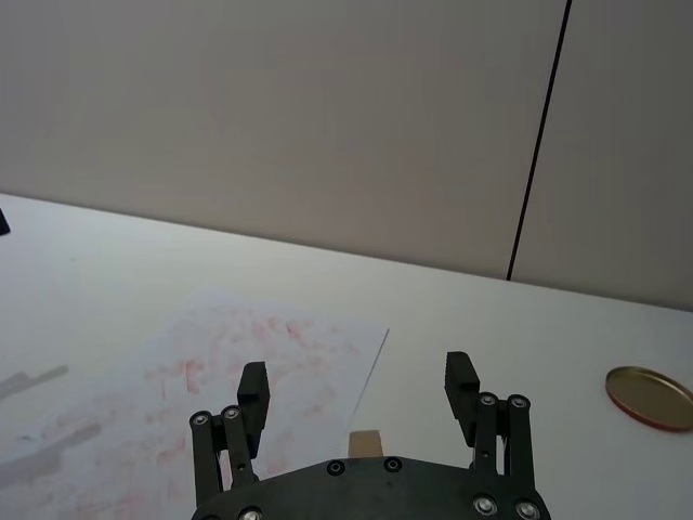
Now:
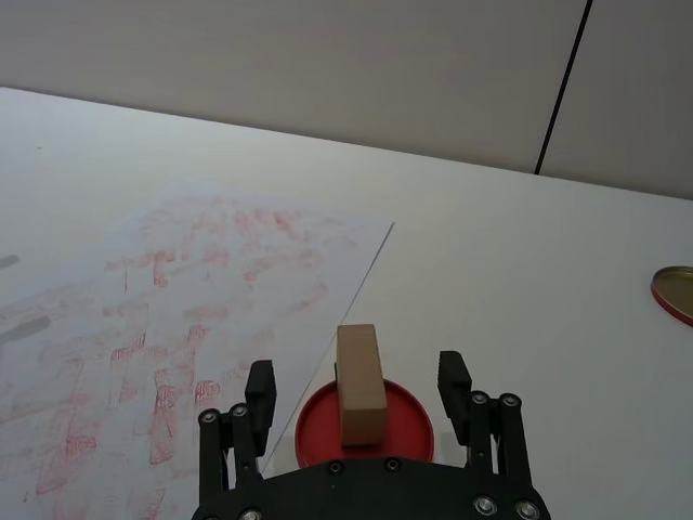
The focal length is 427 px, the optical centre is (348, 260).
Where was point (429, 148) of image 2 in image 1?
[415, 258]
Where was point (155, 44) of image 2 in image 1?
[179, 169]
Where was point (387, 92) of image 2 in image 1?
[378, 212]
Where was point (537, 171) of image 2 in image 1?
[509, 277]
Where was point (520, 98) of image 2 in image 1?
[489, 219]
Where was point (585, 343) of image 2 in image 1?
[552, 439]
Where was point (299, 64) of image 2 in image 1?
[303, 188]
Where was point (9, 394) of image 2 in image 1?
[73, 496]
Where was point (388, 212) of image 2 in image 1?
[382, 320]
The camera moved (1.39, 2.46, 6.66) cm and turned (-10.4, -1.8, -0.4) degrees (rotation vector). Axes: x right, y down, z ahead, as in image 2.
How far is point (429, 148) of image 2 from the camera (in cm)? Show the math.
Match in image 1: (415, 258)
Lens distortion: small
Corrected for the turn = (415, 258) rotated by (10.4, 1.8, 0.4) degrees = (430, 180)
Shift in y = 180 - 148 = 32 px
Pixels from centre = 180 - 260 = -80 px
Depth = (focal length * move down - pixels from centre * move ahead) / shift = (427 * 2.46 - (-80) * 6.66) / 32 = (1050.42 - (-532.8)) / 32 = 1583.22 / 32 = 49.5 cm
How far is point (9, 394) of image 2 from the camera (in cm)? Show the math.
Match in image 1: (73, 496)
Lens distortion: small
Corrected for the turn = (73, 496) rotated by (10.4, 1.8, 0.4) degrees = (110, 398)
Shift in x = 110 - 9 = 101 px
Pixels from centre = 110 - 348 = -238 px
Depth = (focal length * move right - pixels from centre * move ahead) / shift = (427 * 1.39 - (-238) * 6.66) / 101 = (593.53 - (-1585.08)) / 101 = 2178.61 / 101 = 21.6 cm
